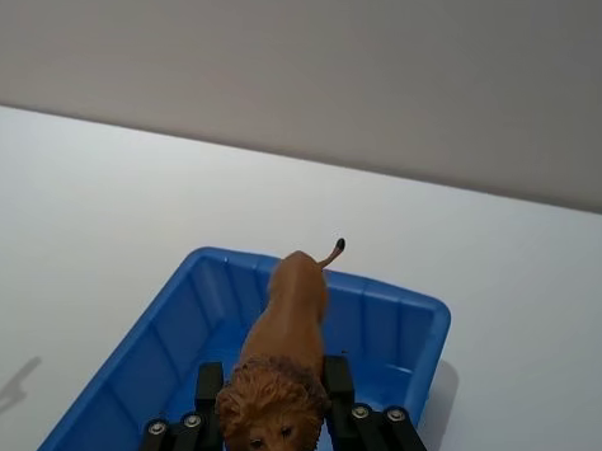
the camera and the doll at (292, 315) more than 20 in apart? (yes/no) No
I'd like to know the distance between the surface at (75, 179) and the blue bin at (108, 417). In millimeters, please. About 367 mm apart.
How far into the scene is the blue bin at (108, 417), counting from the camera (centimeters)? Looks like 28.5 cm.
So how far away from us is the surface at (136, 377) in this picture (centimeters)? It's 30.3 cm away.
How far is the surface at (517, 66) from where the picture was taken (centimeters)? Depth: 40.0 cm.
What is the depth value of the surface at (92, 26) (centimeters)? Maybe 56.4 cm.
